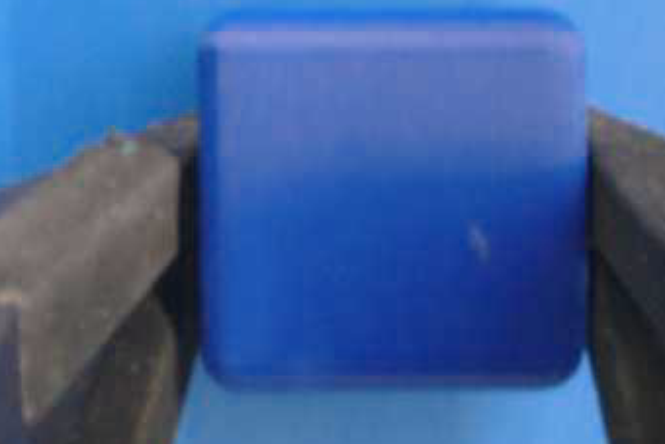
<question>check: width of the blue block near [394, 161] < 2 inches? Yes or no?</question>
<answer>yes</answer>
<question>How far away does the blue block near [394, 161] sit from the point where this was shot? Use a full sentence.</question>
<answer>In this image, the depth of the blue block near [394, 161] is roughly 5.2 inches.</answer>
